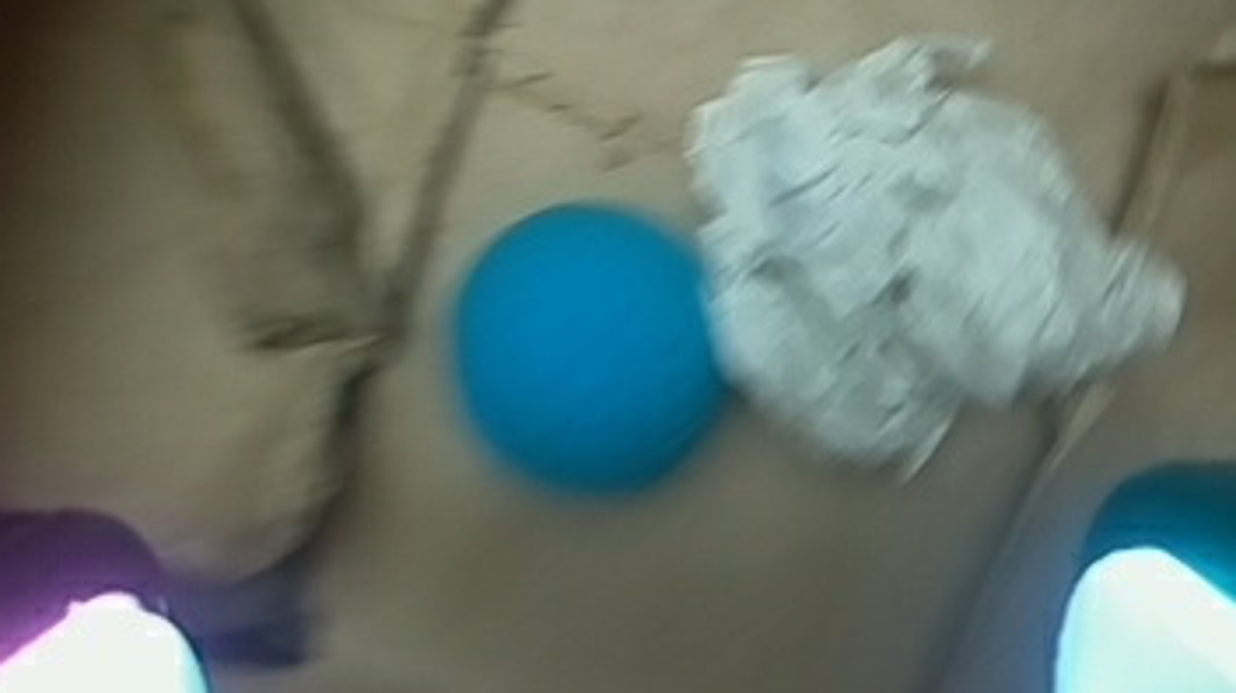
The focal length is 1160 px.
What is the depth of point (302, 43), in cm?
18.5
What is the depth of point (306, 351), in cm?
17.8
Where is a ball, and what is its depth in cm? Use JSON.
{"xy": [589, 372], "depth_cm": 15.3}
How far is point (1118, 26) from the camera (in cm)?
17.1
